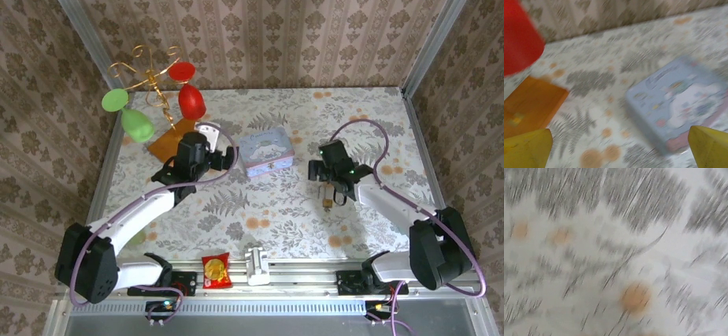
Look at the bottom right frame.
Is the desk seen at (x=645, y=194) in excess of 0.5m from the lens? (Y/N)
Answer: N
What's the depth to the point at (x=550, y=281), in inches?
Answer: About 7.3in
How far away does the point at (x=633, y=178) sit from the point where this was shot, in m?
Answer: About 0.219m
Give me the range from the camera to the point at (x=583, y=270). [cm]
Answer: About 19.3cm
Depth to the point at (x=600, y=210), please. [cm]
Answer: About 20.8cm
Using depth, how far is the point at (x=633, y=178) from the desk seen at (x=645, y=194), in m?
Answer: About 0.016m
